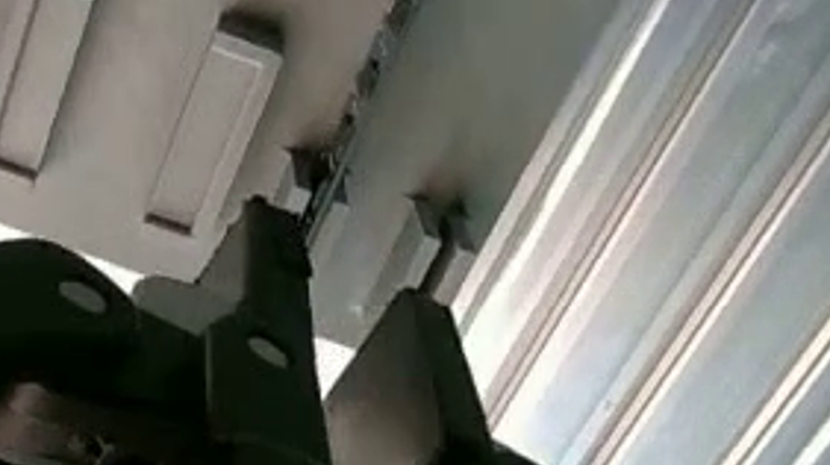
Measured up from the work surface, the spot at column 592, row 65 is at 0 mm.
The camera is 297 mm above the work surface.
